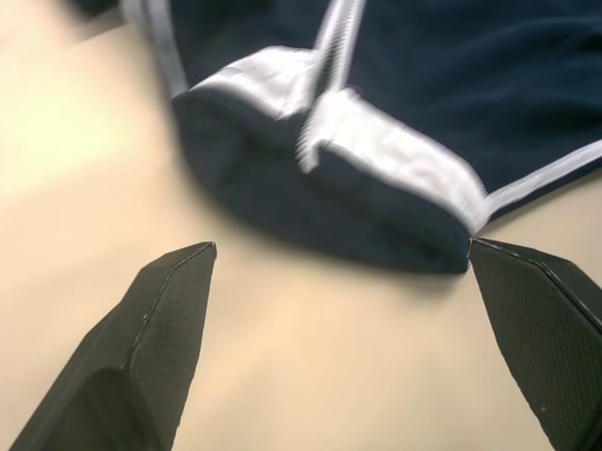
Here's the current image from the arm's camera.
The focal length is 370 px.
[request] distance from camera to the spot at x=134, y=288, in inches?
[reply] around 2.8 in
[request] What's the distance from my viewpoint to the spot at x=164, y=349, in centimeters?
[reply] around 6.7 cm
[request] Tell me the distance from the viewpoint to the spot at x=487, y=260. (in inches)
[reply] around 3.6 in
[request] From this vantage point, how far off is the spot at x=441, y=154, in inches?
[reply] around 8.4 in
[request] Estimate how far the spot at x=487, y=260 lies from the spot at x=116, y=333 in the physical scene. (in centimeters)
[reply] around 8.4 cm
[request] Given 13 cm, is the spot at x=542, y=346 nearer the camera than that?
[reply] yes
